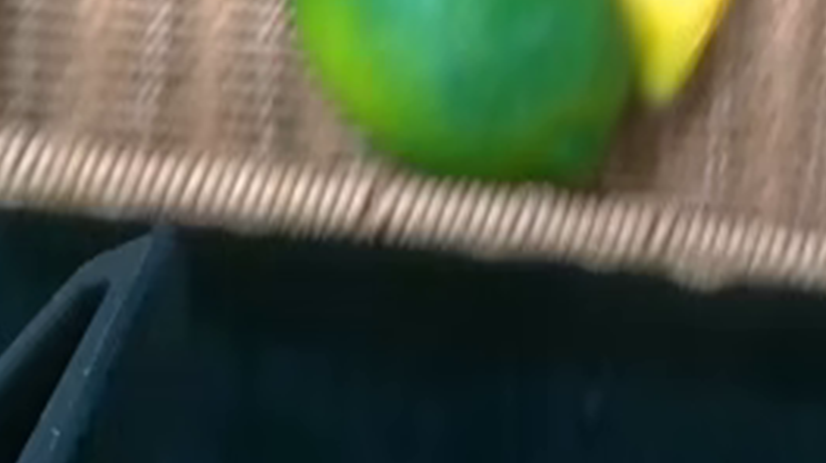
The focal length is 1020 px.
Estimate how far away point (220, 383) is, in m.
0.260
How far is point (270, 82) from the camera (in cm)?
25.6
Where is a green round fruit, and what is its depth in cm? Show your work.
Location: (455, 1)
Opposite edges: (295, 12), (621, 12)
Size in the image = 621 - 295 = 326 px
Physical size ≈ 6.6 cm
Depth = focal length * physical size / size in the image = 1020 * 6.6 / 326 = 20.7 cm
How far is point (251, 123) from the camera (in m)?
0.256
